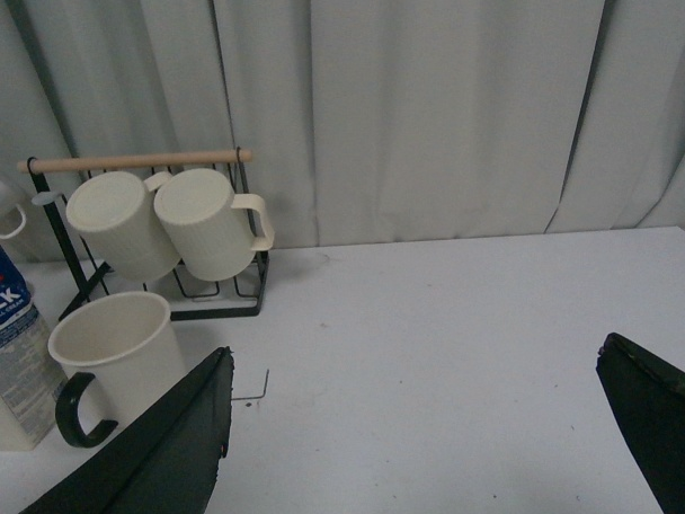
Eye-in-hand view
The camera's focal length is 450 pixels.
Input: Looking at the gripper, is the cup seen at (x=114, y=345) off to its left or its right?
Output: It's left for the cup seen at (x=114, y=345).
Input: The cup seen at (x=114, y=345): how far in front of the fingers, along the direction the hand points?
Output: It's 24.7cm.
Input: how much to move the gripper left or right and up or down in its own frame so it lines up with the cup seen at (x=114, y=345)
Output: The gripper should go 24.6cm left and 22.5cm down.
